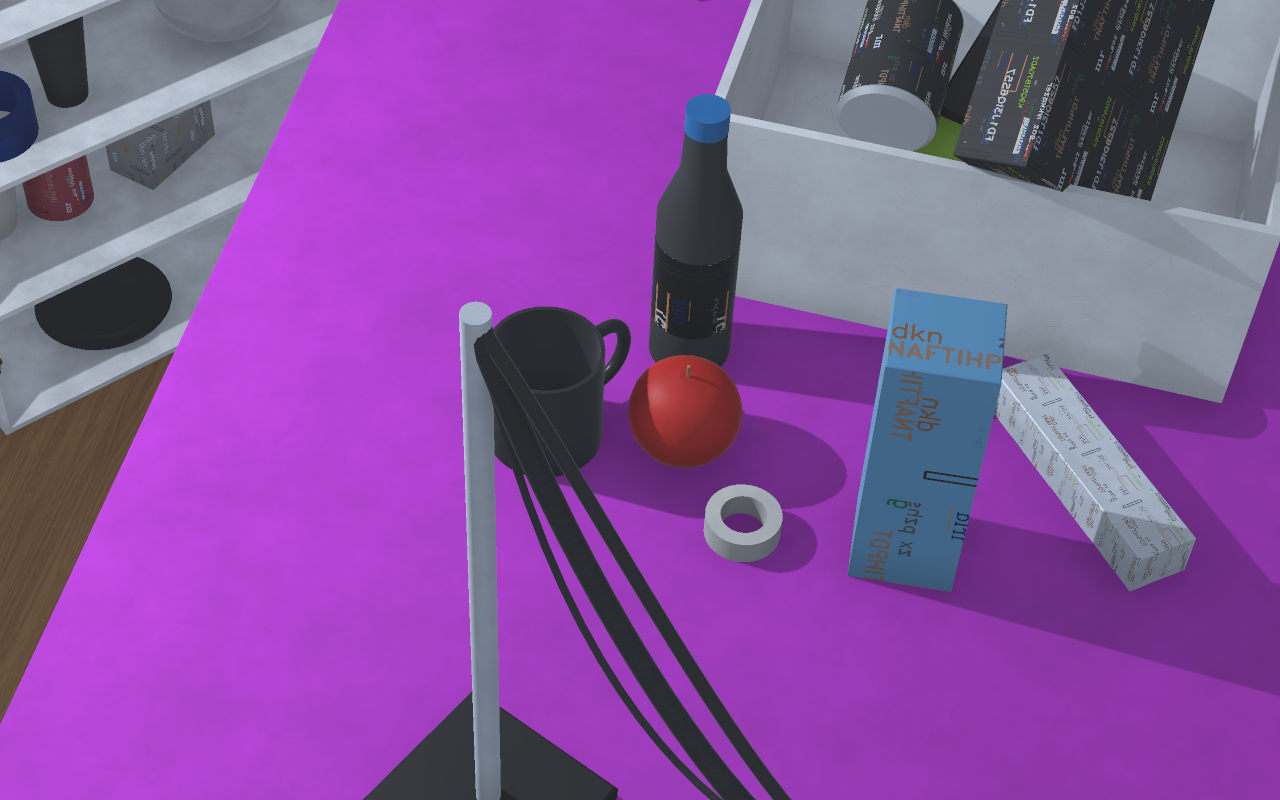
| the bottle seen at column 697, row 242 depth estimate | 1.49 meters |
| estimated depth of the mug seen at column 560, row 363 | 1.55 meters |
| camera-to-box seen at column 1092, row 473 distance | 1.50 meters |
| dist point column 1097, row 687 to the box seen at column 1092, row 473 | 0.16 meters |
